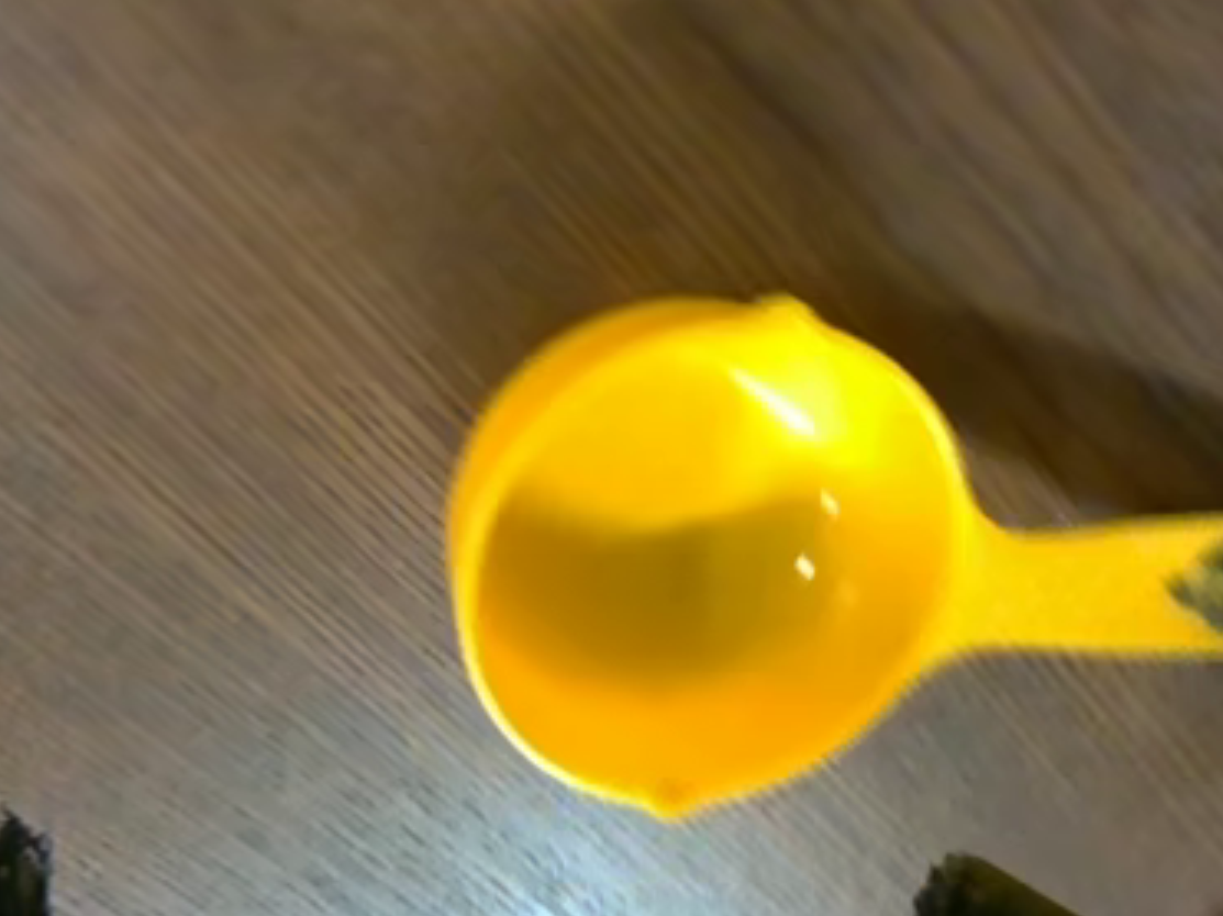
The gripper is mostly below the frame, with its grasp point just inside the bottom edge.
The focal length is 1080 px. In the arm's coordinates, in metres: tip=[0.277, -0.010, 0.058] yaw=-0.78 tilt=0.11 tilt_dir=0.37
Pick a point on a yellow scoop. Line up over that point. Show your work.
Yellow scoop: at (730, 555)
Spot straight below the gripper: (478, 688)
Gap right in the image ≈ 0.037 m
Gap up in the image ≈ 0.008 m
Image right, in the arm's axes = (cos(yaw), sin(yaw)) = (cos(-0.78), sin(-0.78)) = (0.711, -0.703)
Image up, in the arm's axes = (-sin(yaw), cos(yaw)) = (0.703, 0.711)
Move = gap right · image right + gap up · image up = 0.037 · (0.711, -0.703) + 0.008 · (0.703, 0.711) = (0.032, -0.020) m
New position = tip + move = (0.277, -0.010) + (0.032, -0.020) = (0.309, -0.030) m
Length of the move = √(0.032² + (-0.020)²) = 0.038 m
Lined up before moving (within 0.02 m)? 0.038 ≥ 0.02, so no
